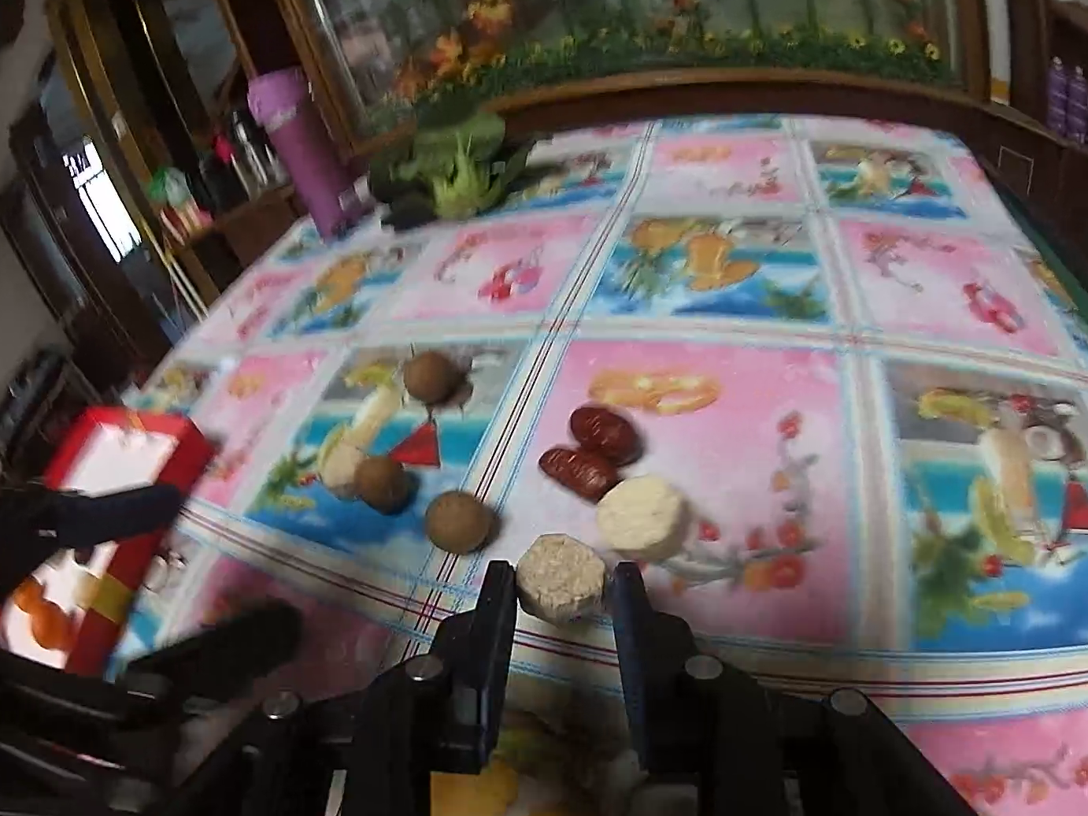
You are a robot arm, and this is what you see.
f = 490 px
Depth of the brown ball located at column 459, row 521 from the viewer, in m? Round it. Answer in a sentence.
The brown ball located at column 459, row 521 lies at roughly 0.15 m from the camera.
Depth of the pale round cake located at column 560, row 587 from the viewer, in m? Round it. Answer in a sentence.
The pale round cake located at column 560, row 587 lies at roughly 0.11 m from the camera.
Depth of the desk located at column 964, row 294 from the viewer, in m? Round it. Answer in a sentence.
The desk located at column 964, row 294 lies at roughly 0.18 m from the camera.
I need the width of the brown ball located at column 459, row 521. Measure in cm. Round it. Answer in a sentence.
To grasp the brown ball located at column 459, row 521, the gripper must open about 2 cm.
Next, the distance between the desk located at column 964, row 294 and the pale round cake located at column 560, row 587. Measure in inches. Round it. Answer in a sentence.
The distance of the desk located at column 964, row 294 from the pale round cake located at column 560, row 587 is about 10 in.
